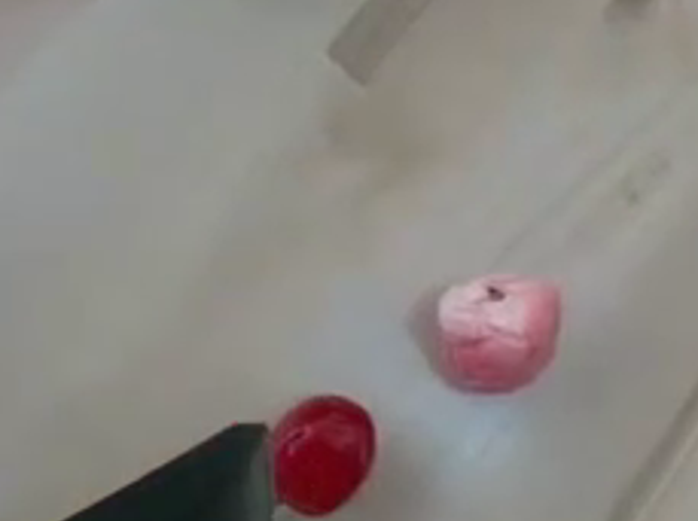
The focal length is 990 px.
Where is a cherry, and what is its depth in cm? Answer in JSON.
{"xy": [327, 455], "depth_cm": 19.9}
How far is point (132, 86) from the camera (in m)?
0.21
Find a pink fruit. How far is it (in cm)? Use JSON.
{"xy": [495, 333], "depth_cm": 20.8}
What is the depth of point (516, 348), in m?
0.21
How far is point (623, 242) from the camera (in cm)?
23.8
